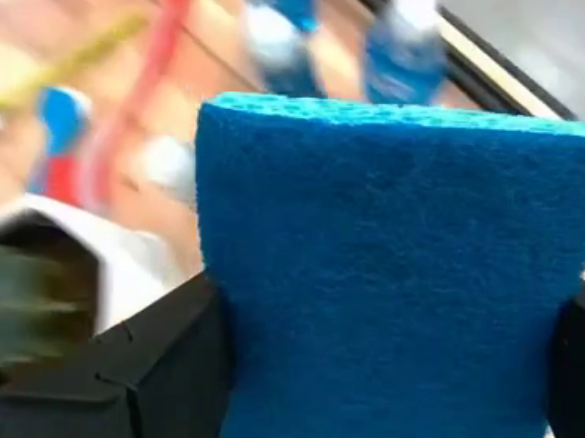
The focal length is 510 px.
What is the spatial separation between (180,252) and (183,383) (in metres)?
0.407

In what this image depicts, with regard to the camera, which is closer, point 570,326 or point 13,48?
point 570,326

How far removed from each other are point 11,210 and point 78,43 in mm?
236

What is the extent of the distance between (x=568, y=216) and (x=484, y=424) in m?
0.041

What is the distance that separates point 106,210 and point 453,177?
450 mm

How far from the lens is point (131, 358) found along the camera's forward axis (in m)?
0.067

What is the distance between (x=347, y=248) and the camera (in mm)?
82

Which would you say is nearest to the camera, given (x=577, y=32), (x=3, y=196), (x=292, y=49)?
(x=292, y=49)

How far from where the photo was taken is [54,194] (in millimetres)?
465

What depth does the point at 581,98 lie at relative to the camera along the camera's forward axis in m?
1.238

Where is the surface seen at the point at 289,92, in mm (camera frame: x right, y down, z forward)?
(-1, -91, 367)

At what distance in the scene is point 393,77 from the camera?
38.2cm

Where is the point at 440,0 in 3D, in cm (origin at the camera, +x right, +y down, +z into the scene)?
(40.1, -58.9, 132.5)

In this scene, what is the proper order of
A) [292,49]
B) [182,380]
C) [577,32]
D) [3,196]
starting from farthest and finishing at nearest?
1. [577,32]
2. [3,196]
3. [292,49]
4. [182,380]

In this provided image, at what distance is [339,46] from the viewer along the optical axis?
476mm

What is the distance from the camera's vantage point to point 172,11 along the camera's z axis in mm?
494

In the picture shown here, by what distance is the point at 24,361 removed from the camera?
0.323m

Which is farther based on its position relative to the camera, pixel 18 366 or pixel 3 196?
pixel 3 196

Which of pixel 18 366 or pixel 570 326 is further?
pixel 18 366

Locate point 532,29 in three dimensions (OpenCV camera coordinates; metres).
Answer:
(0.635, -0.503, 1.281)

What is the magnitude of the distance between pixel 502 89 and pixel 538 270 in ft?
1.327

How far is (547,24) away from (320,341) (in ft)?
4.813

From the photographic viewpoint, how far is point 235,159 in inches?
3.15
